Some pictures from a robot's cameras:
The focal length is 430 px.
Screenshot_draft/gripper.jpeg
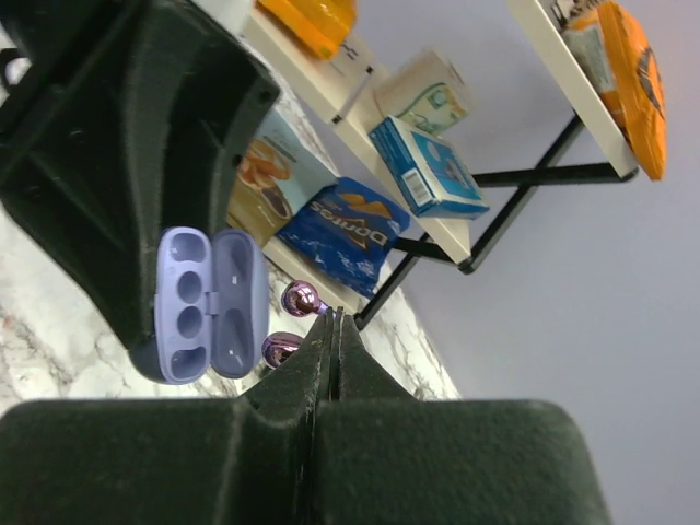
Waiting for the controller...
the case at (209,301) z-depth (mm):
183
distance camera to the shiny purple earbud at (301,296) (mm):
145
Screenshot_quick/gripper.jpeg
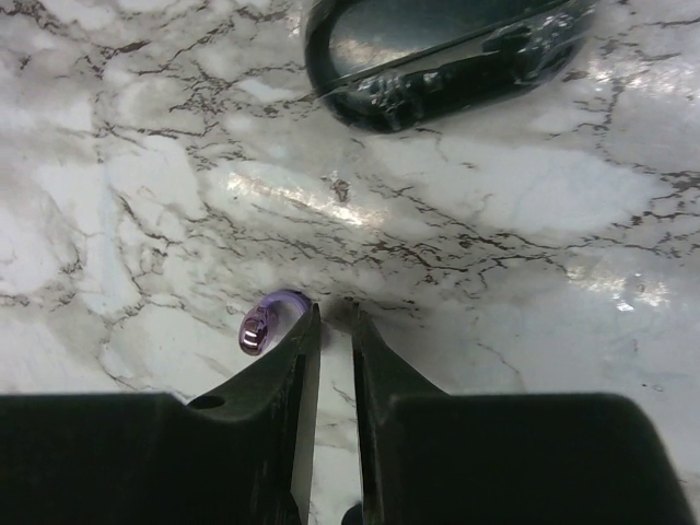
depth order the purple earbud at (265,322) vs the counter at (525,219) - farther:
purple earbud
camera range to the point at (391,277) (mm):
142
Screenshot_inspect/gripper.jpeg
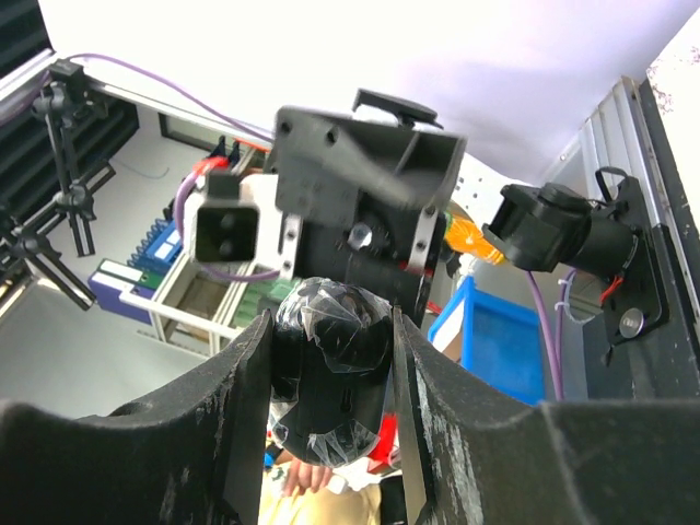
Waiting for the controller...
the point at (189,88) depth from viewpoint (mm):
772
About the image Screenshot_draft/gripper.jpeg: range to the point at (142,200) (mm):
154
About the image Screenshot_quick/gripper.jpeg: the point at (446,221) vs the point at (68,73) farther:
point at (68,73)
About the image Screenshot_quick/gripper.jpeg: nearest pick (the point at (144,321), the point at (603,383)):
point at (603,383)
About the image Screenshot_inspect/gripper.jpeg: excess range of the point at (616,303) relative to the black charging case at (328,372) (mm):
314
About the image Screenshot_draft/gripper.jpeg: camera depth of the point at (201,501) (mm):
30
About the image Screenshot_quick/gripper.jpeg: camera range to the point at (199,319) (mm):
179
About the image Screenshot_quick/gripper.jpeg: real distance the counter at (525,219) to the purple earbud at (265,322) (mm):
94
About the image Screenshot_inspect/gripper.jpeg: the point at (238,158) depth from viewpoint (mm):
3100
